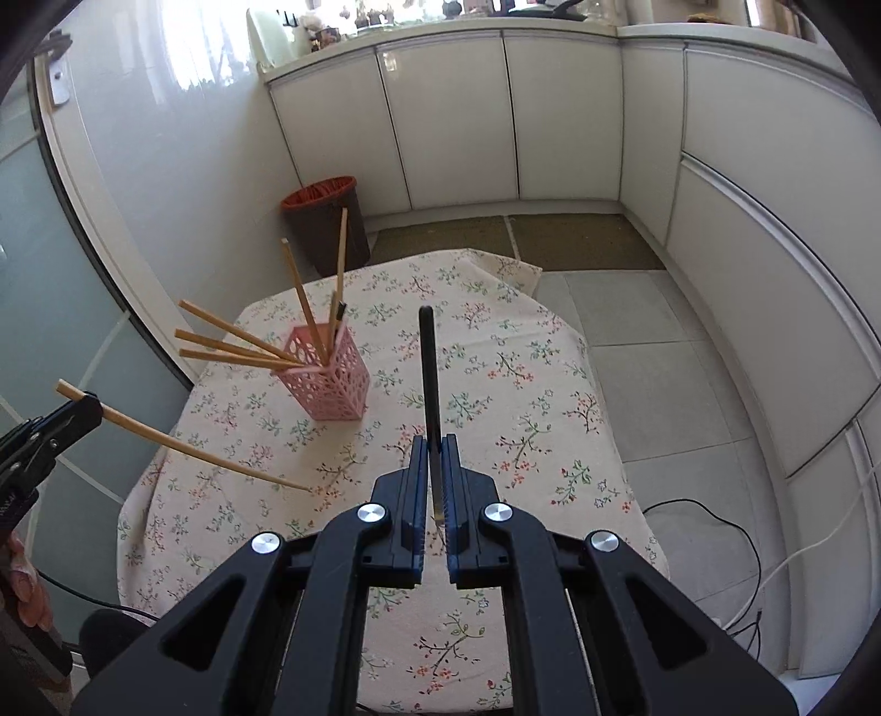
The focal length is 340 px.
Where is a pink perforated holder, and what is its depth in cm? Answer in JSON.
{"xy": [331, 391], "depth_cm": 35.6}
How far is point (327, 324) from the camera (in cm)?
37.1
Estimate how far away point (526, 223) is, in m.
1.15
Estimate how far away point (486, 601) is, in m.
0.24
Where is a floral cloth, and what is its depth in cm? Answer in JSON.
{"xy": [521, 408], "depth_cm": 37.0}
